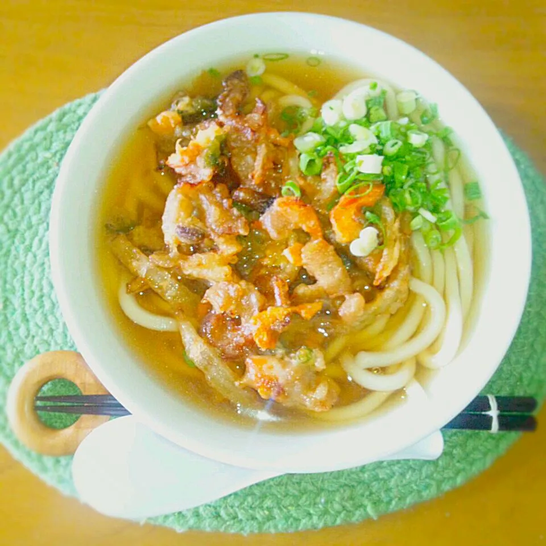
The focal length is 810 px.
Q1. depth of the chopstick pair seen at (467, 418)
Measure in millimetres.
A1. The camera is 359 millimetres from the chopstick pair seen at (467, 418).

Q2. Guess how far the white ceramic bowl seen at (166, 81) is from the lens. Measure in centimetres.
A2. Roughly 35.3 centimetres.

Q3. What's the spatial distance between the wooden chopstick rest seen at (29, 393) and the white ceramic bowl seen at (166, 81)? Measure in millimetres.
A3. About 152 millimetres apart.

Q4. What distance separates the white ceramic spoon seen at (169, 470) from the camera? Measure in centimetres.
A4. The camera is 33.7 centimetres from the white ceramic spoon seen at (169, 470).

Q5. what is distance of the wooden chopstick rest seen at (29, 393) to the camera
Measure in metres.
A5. Approximately 0.365 metres.

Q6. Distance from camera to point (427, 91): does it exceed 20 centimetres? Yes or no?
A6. Yes

